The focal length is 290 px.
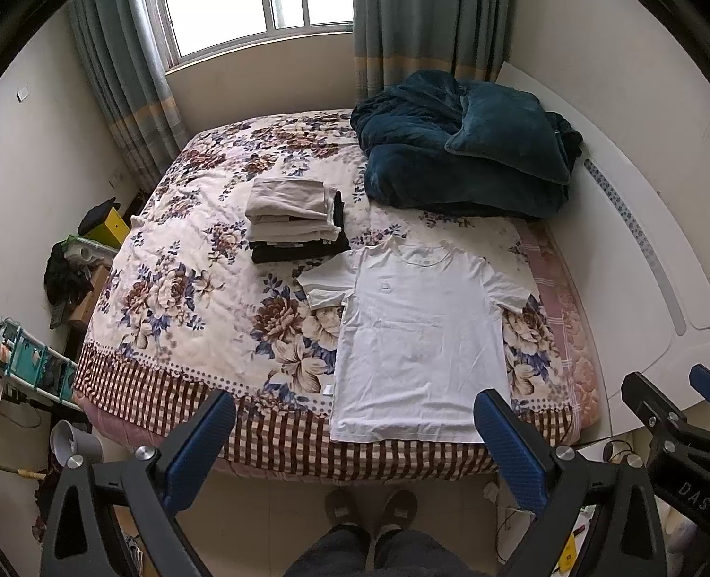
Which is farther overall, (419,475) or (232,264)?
(232,264)

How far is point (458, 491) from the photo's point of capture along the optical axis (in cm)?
85.6

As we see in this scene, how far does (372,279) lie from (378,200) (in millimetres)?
331

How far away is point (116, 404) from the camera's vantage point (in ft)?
1.959

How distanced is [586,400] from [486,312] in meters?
0.442

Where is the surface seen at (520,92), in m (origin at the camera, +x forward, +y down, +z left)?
(0.879, -0.850, -0.708)

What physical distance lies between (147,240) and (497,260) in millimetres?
1330

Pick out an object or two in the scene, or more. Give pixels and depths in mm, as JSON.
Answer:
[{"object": "bed", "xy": [176, 288], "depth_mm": 820}]

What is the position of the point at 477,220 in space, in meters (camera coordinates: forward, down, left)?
(0.945, -0.243, -0.434)

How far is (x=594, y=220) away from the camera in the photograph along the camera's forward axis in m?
0.714

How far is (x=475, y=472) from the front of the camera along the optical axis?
578 millimetres

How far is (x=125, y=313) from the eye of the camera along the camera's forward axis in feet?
2.555

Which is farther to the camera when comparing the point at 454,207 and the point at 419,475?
the point at 454,207

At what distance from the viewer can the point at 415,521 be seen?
79.7 cm

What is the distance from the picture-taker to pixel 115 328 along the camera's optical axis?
0.748m

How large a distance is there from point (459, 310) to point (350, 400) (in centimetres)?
37.7

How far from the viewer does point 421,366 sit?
677mm
